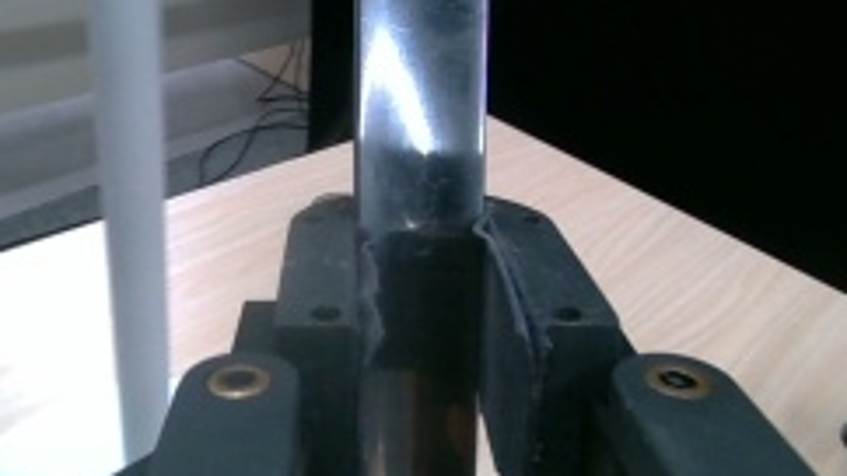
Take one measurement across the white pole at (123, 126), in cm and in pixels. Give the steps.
Physical size ≈ 1.8 cm
Endpoints: (96, 128), (162, 124)
Apparent size = √((162 − 96)² + (128 − 124)²) = 66 px
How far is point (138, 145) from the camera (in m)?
0.217
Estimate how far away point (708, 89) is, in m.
1.039
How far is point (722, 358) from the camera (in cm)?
49.6
